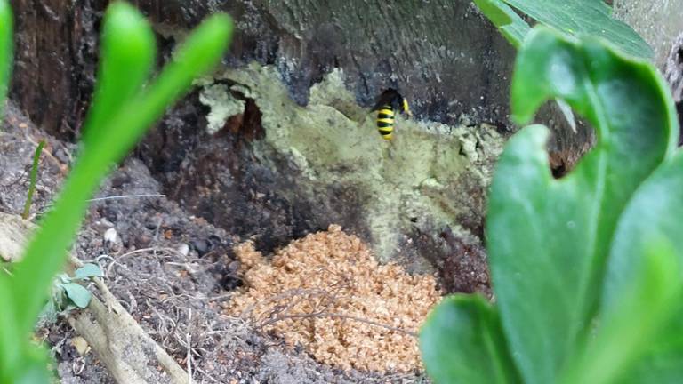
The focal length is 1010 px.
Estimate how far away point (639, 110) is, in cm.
15.1
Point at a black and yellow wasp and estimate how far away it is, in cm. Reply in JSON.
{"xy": [389, 111], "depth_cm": 28.9}
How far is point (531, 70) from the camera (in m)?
0.15
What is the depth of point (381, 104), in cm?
28.9
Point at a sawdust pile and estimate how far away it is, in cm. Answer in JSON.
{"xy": [336, 302], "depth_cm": 28.9}
